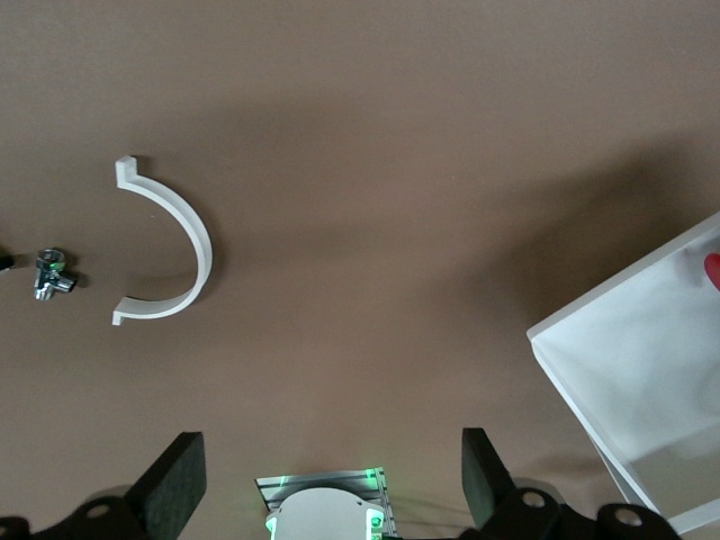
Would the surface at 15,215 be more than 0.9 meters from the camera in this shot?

No

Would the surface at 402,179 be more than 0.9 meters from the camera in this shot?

No

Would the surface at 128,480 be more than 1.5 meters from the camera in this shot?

No

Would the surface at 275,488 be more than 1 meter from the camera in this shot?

No

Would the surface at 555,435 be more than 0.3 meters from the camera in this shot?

Yes

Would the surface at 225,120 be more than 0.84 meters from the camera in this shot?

No

